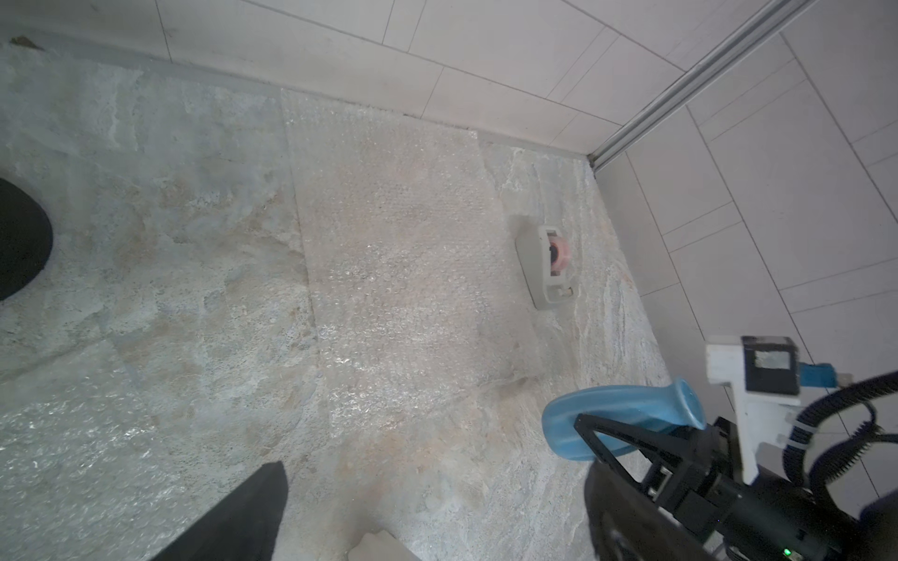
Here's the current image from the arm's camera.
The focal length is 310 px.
As viewed by the camera, the light-blue vase at pixel (x=623, y=412) sits, relative to the gripper fingers, on the right.
In image coordinates, the gripper lies on the following side of the grey tape dispenser at pixel (x=546, y=262): left.
Vertical direction in the photo, the light-blue vase at pixel (x=623, y=412) to the grey tape dispenser at pixel (x=546, y=262): up.
toward the light-blue vase at pixel (x=623, y=412), the camera-relative depth direction for the grey tape dispenser at pixel (x=546, y=262): closer
